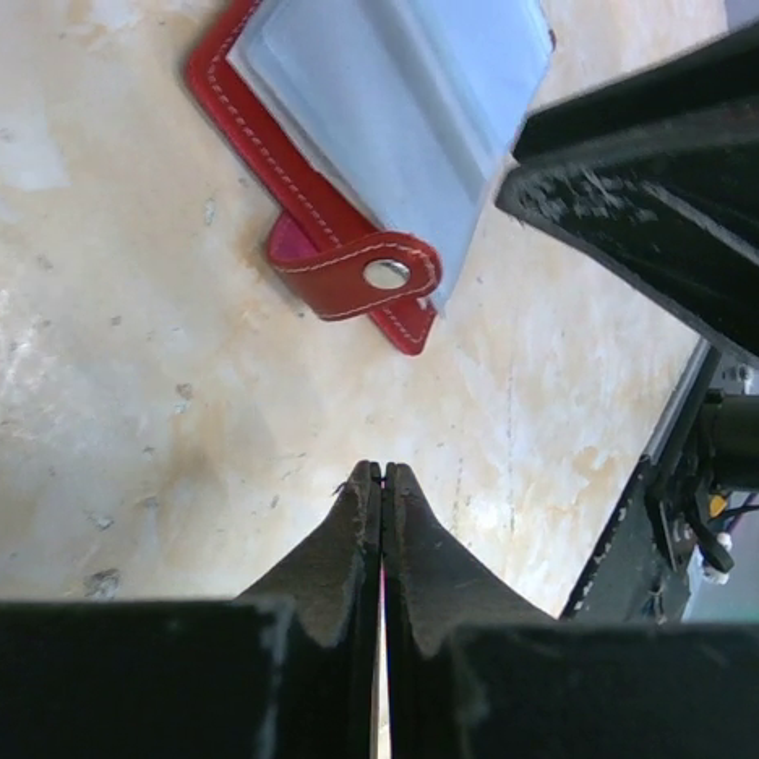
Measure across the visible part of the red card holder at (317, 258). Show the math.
Physical span ≈ 10.1 cm
Edges: (201, 41), (418, 352)
Span in the image = √((418 - 201)² + (352 - 41)²) = 379 px
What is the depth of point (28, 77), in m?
0.128
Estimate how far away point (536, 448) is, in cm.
29.0
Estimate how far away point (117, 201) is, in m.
0.142
